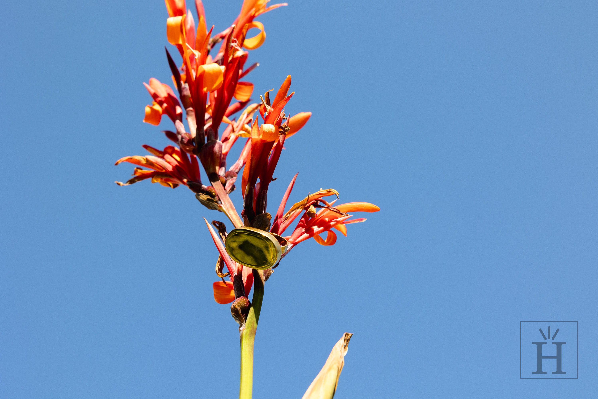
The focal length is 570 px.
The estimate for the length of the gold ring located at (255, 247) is 0.022 metres.
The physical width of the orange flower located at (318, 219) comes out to 0.031 metres.
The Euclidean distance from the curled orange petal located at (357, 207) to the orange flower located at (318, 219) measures 0.018 metres.
